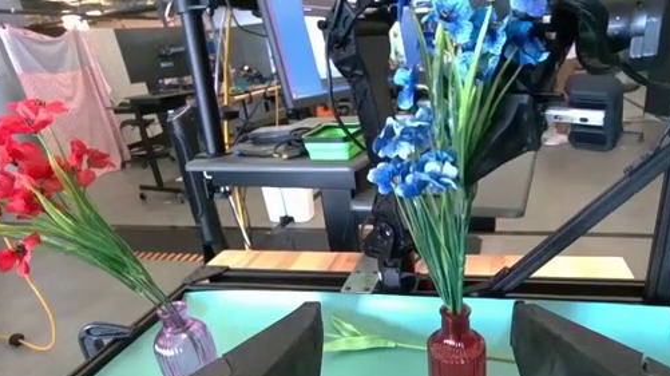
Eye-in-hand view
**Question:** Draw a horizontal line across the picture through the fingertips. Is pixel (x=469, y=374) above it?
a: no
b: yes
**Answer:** a

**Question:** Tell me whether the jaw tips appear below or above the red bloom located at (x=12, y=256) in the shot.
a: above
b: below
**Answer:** b

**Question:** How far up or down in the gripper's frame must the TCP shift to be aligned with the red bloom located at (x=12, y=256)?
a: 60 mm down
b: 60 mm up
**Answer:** a

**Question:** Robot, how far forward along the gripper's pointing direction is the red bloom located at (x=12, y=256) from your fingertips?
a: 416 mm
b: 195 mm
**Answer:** b

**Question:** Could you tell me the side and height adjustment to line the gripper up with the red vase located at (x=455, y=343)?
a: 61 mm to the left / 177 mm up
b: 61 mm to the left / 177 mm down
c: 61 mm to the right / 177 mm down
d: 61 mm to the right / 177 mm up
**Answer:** c

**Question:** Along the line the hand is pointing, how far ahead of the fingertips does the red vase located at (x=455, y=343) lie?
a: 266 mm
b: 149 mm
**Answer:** a

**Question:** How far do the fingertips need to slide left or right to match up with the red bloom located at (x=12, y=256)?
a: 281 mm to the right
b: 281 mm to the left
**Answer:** b

